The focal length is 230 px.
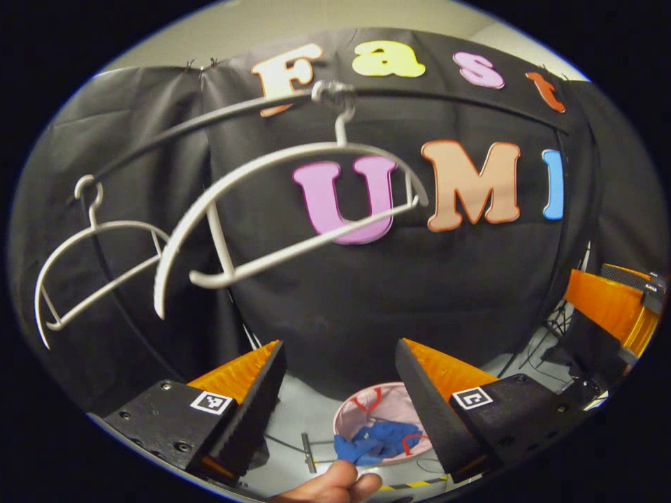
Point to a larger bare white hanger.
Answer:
(282, 209)

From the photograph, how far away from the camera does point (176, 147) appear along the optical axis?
1.527 feet

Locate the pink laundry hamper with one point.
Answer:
(372, 409)

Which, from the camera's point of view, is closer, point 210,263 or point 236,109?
point 236,109

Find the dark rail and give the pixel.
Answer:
[449, 94]

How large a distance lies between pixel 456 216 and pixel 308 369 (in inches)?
33.44

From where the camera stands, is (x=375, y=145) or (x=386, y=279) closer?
(x=375, y=145)

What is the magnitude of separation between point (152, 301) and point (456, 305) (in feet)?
3.062

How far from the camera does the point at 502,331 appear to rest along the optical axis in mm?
574

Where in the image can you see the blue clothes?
[379, 441]

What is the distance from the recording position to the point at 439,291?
634 millimetres

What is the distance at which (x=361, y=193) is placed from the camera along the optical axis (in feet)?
1.838

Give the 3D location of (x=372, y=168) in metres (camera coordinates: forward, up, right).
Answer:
(0.514, 0.233, 0.092)

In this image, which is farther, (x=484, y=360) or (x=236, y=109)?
(x=484, y=360)

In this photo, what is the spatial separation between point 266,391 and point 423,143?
0.583 metres

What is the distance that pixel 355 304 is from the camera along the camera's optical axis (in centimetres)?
68.1

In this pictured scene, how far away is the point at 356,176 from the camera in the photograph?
0.541 meters

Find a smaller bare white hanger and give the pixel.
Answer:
[93,269]

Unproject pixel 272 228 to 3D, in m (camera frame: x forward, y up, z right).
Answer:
(0.620, 0.077, -0.179)

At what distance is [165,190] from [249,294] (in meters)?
0.460

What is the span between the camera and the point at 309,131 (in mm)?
493

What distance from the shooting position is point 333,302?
0.681 metres
